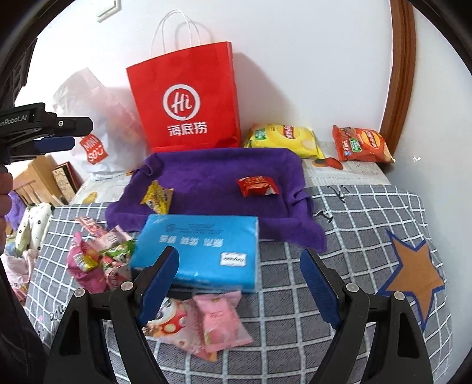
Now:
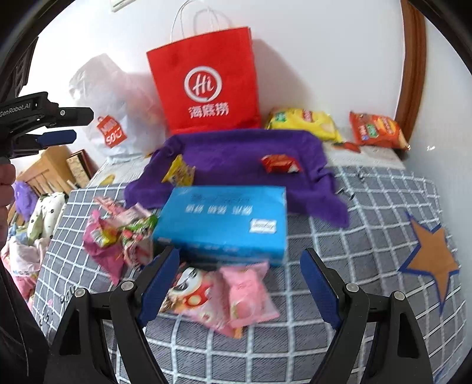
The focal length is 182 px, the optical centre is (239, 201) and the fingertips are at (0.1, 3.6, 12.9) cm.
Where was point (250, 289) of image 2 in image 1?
[223, 317]
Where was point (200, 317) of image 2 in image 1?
[176, 343]
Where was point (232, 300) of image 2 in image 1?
[206, 327]
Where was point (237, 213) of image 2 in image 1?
[209, 245]
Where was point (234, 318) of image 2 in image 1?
[209, 343]
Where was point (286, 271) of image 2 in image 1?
[260, 298]
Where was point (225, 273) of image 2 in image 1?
[198, 301]
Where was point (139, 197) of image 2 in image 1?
[118, 220]
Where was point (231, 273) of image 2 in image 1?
[204, 302]
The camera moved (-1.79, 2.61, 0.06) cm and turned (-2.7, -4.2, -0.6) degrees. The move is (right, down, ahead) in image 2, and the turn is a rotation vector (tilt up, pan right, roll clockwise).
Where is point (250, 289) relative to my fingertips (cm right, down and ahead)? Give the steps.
Match in image 1: (223, 317)
Lens distortion: too large to triangulate
Depth ≈ 16.8 cm
Right of the camera ≈ 1.1 cm
Down from the camera ≈ 8.9 cm
Offset = (right, down, depth) - fingertips = (1.1, 8.9, 16.8) - (0.1, 3.6, 12.9) = (1.0, 5.3, 3.9) cm
Would closing now pinch that exact spot? no
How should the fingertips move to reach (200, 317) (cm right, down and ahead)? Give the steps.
Match in image 1: (176, 343)
Lens distortion: too large to triangulate
Depth ≈ 14.6 cm
Right of the camera ≈ -3.7 cm
Down from the camera ≈ 11.2 cm
Offset = (right, down, depth) - fingertips = (-3.7, 11.2, 14.6) - (0.1, 3.6, 12.9) = (-3.8, 7.6, 1.7) cm
Would closing now pinch that exact spot? no
